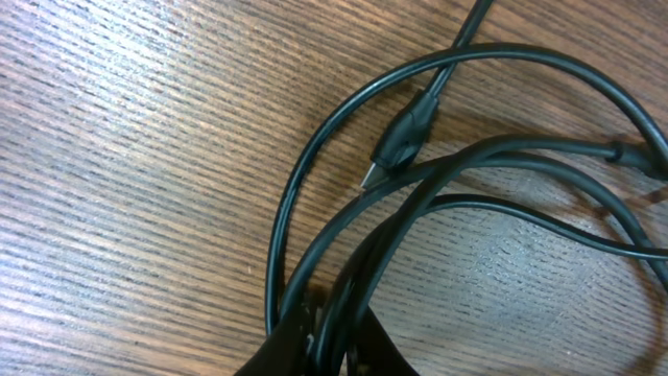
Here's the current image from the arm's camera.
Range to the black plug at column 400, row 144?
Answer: around 87 millimetres
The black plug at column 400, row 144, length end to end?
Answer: around 27 millimetres
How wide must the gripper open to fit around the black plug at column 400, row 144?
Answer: around 10 millimetres
